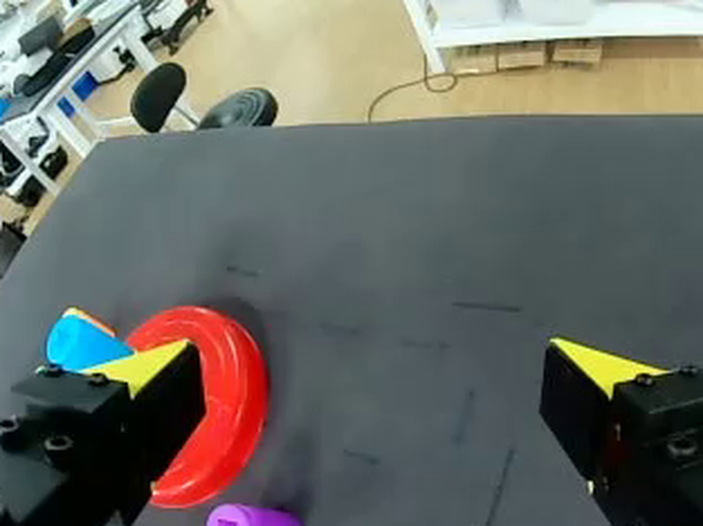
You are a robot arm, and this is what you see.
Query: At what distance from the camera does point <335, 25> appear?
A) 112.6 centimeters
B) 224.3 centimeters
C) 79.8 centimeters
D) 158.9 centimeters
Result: B
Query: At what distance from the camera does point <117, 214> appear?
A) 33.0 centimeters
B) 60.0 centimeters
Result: B
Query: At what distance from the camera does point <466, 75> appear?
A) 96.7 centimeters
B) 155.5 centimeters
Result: B
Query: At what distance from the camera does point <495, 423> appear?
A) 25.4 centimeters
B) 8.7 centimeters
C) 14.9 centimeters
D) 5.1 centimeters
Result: A
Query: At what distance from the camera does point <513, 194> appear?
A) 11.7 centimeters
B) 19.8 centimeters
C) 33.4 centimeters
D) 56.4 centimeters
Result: C
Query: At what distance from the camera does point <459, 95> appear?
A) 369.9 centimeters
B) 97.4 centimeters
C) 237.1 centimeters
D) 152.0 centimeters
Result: D
